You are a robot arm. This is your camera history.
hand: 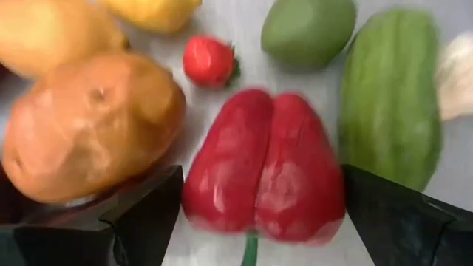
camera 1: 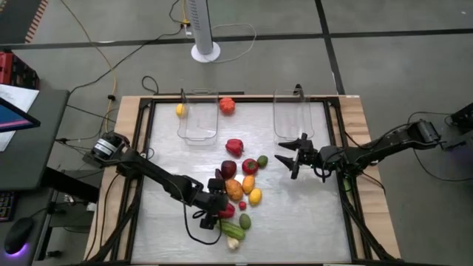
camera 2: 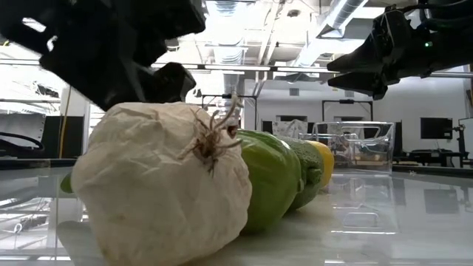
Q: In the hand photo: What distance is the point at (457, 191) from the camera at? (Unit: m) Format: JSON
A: {"answer_m": 0.152}
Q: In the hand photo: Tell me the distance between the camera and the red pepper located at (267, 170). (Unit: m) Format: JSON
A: {"answer_m": 0.085}
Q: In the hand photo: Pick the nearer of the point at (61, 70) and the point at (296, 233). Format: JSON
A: {"answer": "point at (296, 233)"}
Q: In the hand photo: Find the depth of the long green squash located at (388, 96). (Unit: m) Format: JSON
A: {"answer_m": 0.115}
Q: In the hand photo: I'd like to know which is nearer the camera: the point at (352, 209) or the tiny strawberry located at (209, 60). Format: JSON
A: {"answer": "point at (352, 209)"}
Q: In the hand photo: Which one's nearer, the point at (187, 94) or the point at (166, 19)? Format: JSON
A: {"answer": "point at (166, 19)"}
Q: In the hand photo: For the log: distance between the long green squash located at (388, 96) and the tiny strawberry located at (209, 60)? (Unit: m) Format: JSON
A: {"answer_m": 0.094}
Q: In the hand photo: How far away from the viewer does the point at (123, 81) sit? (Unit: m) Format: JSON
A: {"answer_m": 0.104}
